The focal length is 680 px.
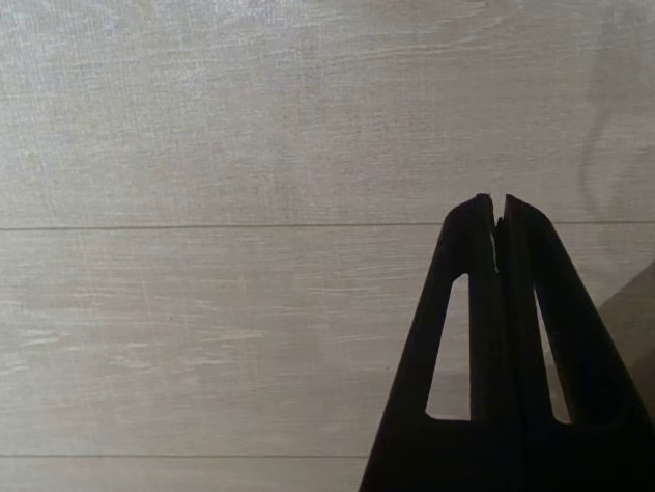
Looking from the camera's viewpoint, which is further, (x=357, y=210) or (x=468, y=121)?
(x=357, y=210)

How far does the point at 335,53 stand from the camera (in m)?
0.42

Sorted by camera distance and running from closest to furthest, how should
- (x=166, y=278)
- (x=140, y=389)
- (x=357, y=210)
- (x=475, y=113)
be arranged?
(x=475, y=113) < (x=357, y=210) < (x=166, y=278) < (x=140, y=389)

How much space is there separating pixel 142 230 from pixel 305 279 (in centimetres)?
11.6

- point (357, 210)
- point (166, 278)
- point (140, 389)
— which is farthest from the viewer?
point (140, 389)

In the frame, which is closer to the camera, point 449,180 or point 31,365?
point 449,180

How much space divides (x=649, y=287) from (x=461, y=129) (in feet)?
0.57

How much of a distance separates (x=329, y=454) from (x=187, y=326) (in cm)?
15.0

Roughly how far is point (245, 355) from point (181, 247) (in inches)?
3.68

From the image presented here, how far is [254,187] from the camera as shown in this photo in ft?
1.52

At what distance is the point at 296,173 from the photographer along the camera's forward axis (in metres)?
0.45

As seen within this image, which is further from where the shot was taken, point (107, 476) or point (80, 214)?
point (107, 476)

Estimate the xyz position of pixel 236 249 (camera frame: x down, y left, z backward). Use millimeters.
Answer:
(2, 60, -483)

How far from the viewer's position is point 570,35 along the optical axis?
38.8cm

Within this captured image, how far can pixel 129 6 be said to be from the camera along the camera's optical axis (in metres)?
0.43

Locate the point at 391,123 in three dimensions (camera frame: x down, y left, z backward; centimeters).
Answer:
(-7.9, -4.2, -42.9)

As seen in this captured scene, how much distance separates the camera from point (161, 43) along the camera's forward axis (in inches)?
17.18

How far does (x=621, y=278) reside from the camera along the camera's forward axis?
443mm

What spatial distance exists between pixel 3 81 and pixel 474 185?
0.31m

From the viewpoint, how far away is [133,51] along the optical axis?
442 mm

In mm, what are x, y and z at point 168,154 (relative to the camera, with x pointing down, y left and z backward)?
(-61, 101, -464)

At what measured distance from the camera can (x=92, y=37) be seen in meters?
0.44

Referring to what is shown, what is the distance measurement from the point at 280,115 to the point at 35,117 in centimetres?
16.0
